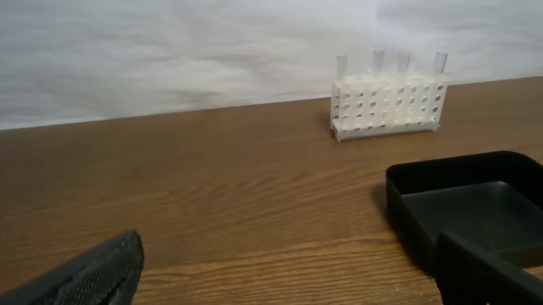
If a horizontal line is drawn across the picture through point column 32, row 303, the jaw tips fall above it.
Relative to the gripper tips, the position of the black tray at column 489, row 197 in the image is higher.
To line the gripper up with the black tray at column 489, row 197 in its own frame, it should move 0.233 meters right and 0.149 meters down.
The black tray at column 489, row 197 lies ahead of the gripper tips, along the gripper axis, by 0.235 meters.
